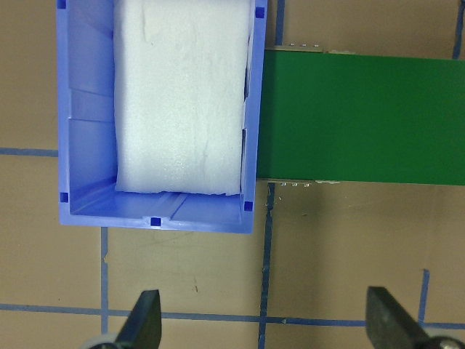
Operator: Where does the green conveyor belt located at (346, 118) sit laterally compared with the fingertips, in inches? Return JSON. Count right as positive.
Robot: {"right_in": 4.7}
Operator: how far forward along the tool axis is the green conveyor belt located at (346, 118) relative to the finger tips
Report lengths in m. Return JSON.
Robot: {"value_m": 0.254}
